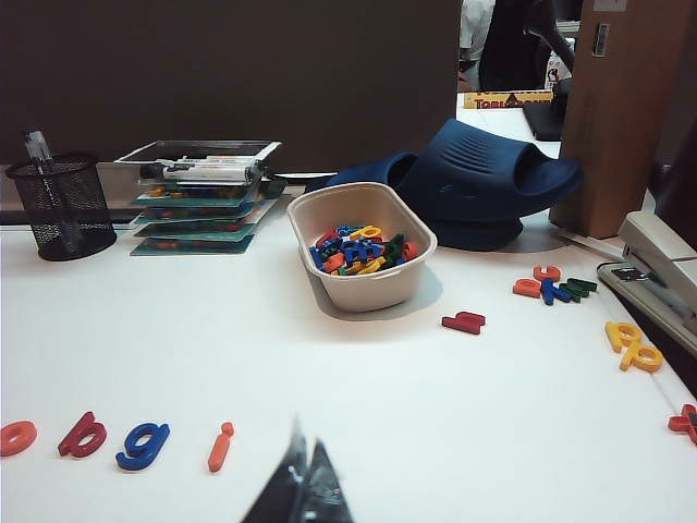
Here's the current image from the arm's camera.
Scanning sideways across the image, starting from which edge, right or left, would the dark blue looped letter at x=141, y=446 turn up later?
right

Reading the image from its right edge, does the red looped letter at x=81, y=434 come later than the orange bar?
yes

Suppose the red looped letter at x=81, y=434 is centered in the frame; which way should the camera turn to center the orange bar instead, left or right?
right

